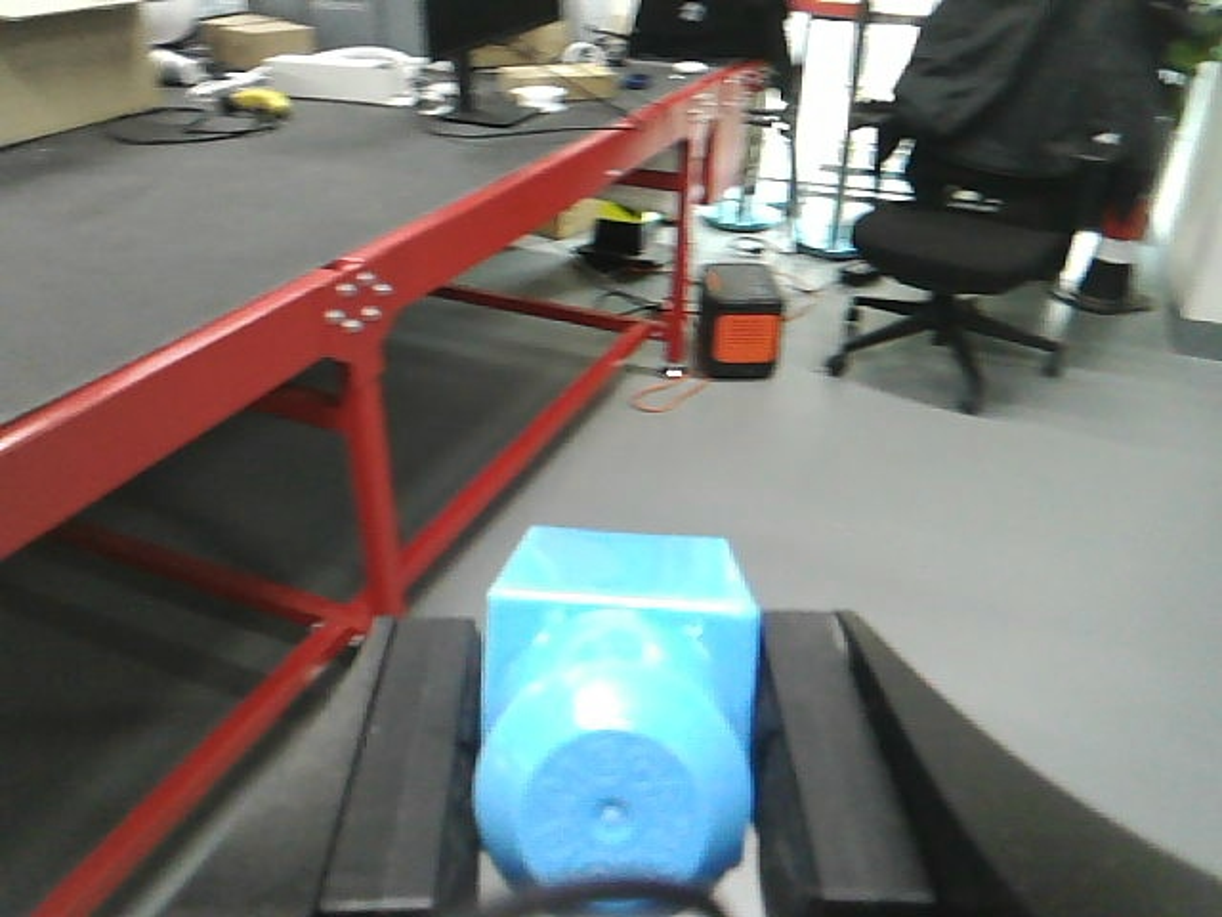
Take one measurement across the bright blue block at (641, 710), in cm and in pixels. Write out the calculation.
Real size ≈ 2.8 cm
Edge pixels: (484, 702), (750, 717)
Size in the image = √((750 - 484)² + (717 - 702)²) = 266 px
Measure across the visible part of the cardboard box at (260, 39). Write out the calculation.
Real size ≈ 24.9 cm
Edge pixels: (211, 47), (313, 31)
Size in the image = √((313 - 211)² + (47 - 31)²) = 103 px
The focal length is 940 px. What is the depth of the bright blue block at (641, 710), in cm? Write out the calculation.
Distance from the camera = focal length × real size / size in the image = 940 × 2.8 / 266 = 9.9 cm
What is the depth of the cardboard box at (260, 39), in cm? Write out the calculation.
Distance from the camera = focal length × real size / size in the image = 940 × 24.9 / 103 = 227.2 cm
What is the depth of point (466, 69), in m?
1.93
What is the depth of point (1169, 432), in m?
2.35
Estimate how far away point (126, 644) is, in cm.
175.0
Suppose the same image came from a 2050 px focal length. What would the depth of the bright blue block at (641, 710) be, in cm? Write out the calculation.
Distance from the camera = focal length × real size / size in the image = 2050 × 2.8 / 266 = 21.6 cm
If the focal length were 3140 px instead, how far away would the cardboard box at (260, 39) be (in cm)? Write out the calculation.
Distance from the camera = focal length × real size / size in the image = 3140 × 24.9 / 103 = 759.1 cm
